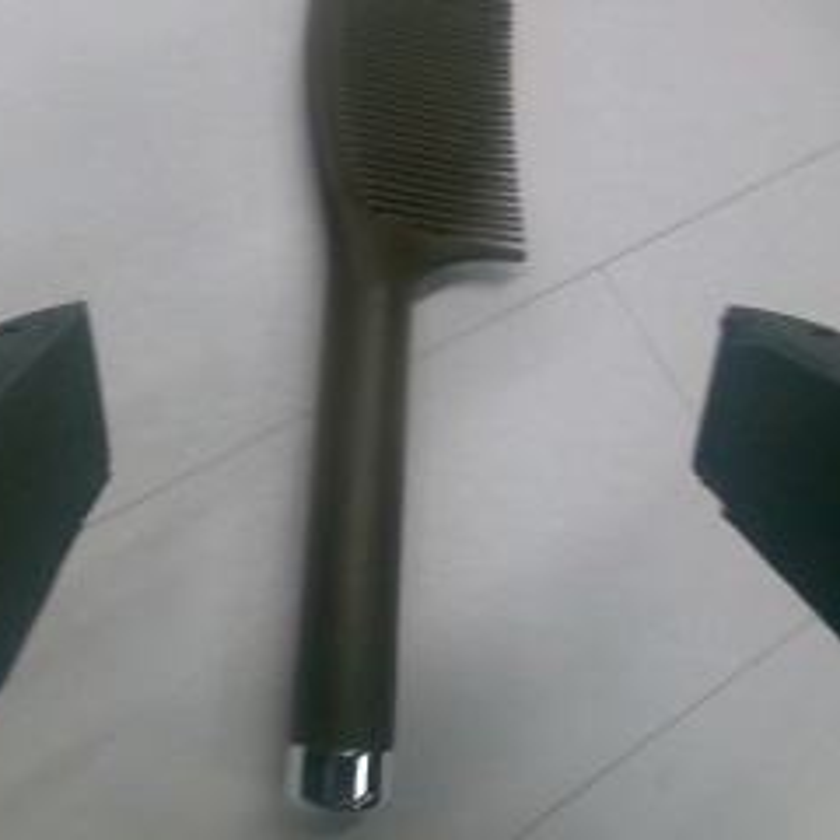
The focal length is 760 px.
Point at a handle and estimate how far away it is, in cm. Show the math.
Pixel: (351, 596)
Edges: (309, 527), (400, 530)
Span in pixels = √((400 - 309)² + (530 - 527)²) = 91 px
Real span ≈ 1.8 cm
Depth = focal length · real span / span in pixels = 760 · 1.8 / 91 = 15.0 cm
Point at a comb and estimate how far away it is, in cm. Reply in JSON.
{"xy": [407, 57], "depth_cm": 18.3}
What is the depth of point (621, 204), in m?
0.187
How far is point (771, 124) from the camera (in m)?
0.200
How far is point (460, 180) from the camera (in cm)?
17.6
